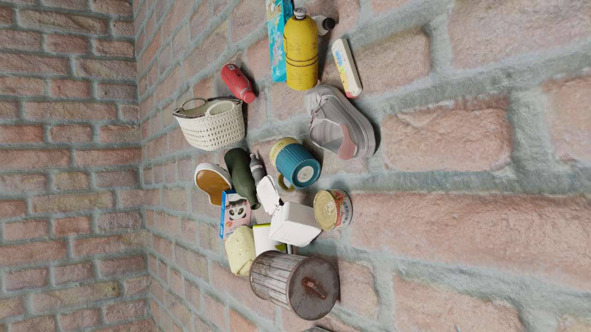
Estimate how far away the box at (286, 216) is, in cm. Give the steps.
Opposite edges: (256, 185), (319, 233)
Actual size across the view ≈ 18.1 cm
Size in the image = √((319 − 256)² + (233 − 185)²) = 79 px
Focal length ≈ 420 px
Distance from the camera = focal length × actual size ÷ size in the image = 420 × 18.1 ÷ 79 = 96.2 cm
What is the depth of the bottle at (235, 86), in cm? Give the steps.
Opposite edges: (223, 66), (252, 101)
Actual size across the view ≈ 13.5 cm
Size in the image = √((252 − 223)² + (101 − 66)²) = 45 px
Distance from the camera = focal length × actual size ÷ size in the image = 420 × 13.5 ÷ 45 = 126.0 cm
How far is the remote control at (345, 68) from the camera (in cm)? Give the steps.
Opposite edges: (337, 39), (356, 97)
Actual size across the view ≈ 12.2 cm
Size in the image = √((356 − 337)² + (97 − 39)²) = 61 px
Distance from the camera = focal length × actual size ÷ size in the image = 420 × 12.2 ÷ 61 = 84.0 cm
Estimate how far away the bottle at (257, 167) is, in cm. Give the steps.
Opposite edges: (250, 154), (258, 183)
Actual size across the view ≈ 8.6 cm
Size in the image = √((258 − 250)² + (183 − 154)²) = 30 px
Distance from the camera = focal length × actual size ÷ size in the image = 420 × 8.6 ÷ 30 = 120.4 cm
